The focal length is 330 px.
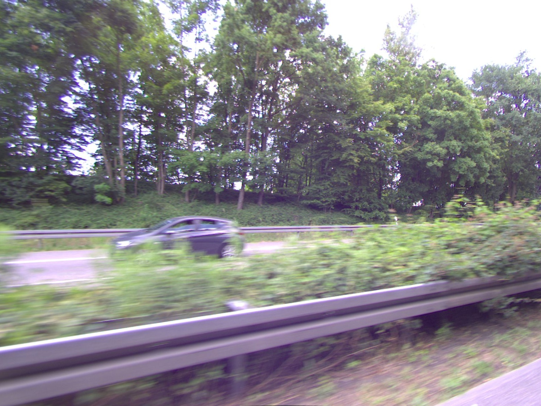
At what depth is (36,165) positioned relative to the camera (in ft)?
57.1

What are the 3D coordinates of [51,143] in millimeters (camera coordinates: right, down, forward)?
(-11625, -3056, 18370)

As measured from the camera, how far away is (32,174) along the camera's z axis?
16876 millimetres

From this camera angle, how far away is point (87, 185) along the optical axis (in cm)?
1981

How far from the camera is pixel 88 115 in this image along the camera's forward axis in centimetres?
2208

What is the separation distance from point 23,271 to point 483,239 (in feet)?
33.4

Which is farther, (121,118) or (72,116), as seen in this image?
(72,116)

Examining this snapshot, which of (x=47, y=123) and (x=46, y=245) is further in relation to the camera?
(x=47, y=123)

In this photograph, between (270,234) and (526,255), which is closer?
(526,255)

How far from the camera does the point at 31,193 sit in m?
16.7

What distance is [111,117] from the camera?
18316 mm

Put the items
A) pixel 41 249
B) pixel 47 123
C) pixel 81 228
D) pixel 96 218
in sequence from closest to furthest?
pixel 41 249, pixel 81 228, pixel 96 218, pixel 47 123

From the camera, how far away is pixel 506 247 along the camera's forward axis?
3.39 meters

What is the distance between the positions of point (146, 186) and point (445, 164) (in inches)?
923

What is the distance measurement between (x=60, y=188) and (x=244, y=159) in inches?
387

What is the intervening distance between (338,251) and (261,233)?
8.11 m

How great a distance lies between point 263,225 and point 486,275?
29.5ft

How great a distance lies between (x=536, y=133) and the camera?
110 ft

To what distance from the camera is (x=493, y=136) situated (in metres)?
31.5

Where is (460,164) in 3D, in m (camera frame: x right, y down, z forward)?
(14.89, -2.89, 25.35)

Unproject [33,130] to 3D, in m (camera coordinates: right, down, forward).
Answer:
(-11.52, -3.40, 16.88)

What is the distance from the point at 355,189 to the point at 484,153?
38.5 feet

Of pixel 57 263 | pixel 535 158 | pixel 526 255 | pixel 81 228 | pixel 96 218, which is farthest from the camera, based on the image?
pixel 535 158
